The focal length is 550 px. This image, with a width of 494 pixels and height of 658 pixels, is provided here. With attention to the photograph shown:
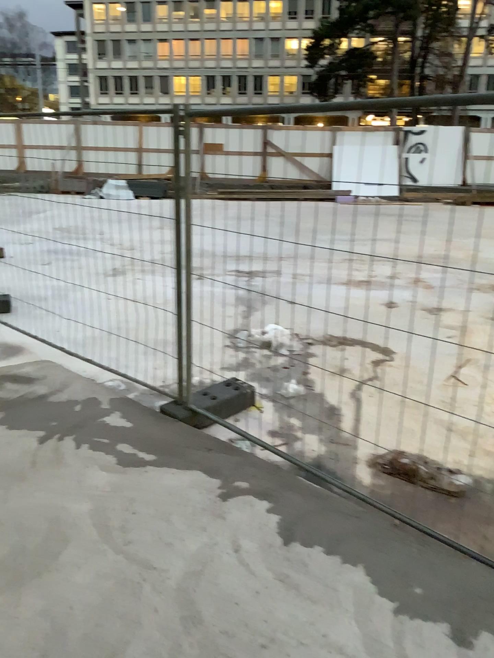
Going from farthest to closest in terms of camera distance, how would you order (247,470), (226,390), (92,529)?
(226,390)
(247,470)
(92,529)

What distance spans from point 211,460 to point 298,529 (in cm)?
74

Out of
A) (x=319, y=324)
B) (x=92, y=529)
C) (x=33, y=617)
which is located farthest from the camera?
(x=319, y=324)

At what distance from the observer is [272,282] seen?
2809 millimetres

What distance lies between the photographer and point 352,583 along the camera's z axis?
2057 mm

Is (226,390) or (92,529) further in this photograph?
(226,390)

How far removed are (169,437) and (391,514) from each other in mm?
1364

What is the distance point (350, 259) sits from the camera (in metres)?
2.42

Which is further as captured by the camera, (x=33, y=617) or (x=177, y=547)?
(x=177, y=547)

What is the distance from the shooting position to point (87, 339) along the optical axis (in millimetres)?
4266

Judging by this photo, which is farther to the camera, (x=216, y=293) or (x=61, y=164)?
(x=61, y=164)

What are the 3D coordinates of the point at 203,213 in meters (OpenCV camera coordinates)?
(-0.25, -0.62, 3.13)

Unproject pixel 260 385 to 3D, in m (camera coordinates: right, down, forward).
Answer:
(0.10, 0.47, 4.06)

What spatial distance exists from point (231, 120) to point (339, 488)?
1998mm

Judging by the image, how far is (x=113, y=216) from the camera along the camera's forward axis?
3719 millimetres

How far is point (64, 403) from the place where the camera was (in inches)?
146

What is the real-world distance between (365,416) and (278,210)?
1.73 m

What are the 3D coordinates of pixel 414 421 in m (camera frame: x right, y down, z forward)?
(1.12, 0.66, 3.62)

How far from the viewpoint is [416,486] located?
2938 mm

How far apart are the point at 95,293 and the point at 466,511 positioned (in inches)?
111

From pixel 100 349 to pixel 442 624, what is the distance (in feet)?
9.98

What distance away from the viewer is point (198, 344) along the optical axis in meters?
3.42

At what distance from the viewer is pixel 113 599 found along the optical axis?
1976 millimetres
